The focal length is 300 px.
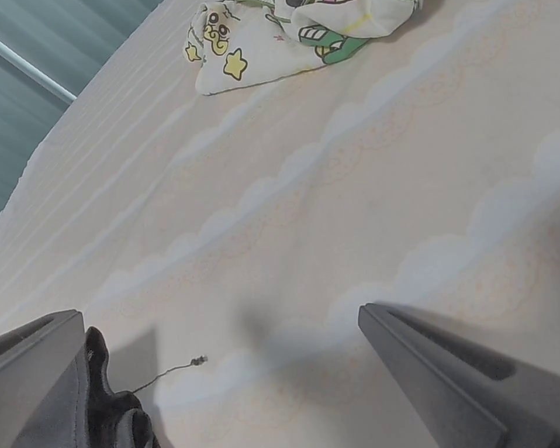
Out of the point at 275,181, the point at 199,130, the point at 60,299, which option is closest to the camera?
the point at 275,181

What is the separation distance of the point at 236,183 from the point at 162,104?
0.200 metres

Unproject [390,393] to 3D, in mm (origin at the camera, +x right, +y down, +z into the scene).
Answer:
(35, 53, 91)

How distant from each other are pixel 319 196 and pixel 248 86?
11.9cm

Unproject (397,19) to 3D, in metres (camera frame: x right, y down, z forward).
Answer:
(0.065, -0.099, 0.131)

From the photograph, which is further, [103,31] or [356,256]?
[103,31]

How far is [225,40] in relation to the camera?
0.217 m

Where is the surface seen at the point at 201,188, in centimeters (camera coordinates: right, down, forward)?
(-5.0, -2.2, 18.8)

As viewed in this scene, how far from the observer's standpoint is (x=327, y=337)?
4.33 inches

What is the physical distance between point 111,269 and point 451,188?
0.219 meters

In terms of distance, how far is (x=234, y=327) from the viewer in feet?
0.437

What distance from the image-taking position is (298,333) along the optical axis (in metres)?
0.117

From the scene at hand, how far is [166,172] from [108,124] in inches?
11.86

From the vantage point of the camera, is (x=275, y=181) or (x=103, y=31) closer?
(x=275, y=181)

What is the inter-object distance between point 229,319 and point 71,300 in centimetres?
18.8

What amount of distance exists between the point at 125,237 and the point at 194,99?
0.139m

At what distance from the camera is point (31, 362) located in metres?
0.058

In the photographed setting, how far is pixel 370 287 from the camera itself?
0.358ft

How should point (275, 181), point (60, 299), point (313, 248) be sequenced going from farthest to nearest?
point (60, 299), point (275, 181), point (313, 248)

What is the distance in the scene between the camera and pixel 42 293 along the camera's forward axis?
0.924 feet

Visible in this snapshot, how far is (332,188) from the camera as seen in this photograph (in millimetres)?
134

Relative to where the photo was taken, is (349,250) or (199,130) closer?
(349,250)

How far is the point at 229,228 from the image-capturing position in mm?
160
